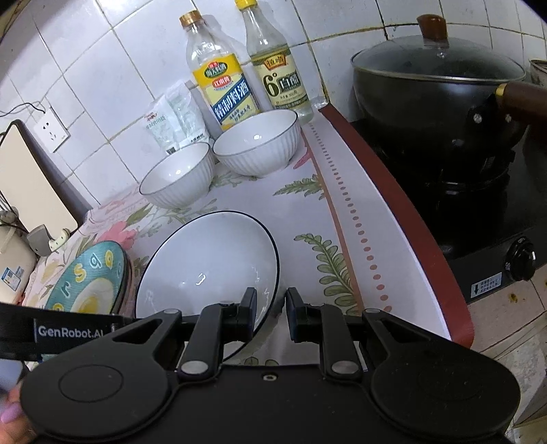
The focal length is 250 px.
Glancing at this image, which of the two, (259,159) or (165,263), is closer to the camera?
(165,263)

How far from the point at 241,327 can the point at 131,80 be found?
1.637 ft

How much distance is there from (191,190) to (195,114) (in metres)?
0.191

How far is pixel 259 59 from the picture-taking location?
0.326m

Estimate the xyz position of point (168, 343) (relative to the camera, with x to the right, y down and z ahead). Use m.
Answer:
(-0.032, 0.034, 0.072)

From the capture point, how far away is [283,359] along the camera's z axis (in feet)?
0.551

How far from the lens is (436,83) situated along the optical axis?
164 mm

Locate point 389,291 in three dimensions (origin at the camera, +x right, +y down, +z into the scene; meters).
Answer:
(0.089, 0.041, 0.171)

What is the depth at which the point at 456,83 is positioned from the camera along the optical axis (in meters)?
0.150

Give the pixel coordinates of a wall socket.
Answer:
(50, 129)

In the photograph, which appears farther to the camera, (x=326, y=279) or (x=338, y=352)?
(x=326, y=279)

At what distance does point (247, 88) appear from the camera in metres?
0.360

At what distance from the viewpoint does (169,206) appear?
1.062ft

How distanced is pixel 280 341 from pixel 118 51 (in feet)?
1.739

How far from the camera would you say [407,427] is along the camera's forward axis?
1.33 inches

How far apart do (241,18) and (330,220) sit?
375 mm

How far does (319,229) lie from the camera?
238mm

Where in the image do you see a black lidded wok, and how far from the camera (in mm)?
(437,89), 168 mm

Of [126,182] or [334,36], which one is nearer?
[334,36]
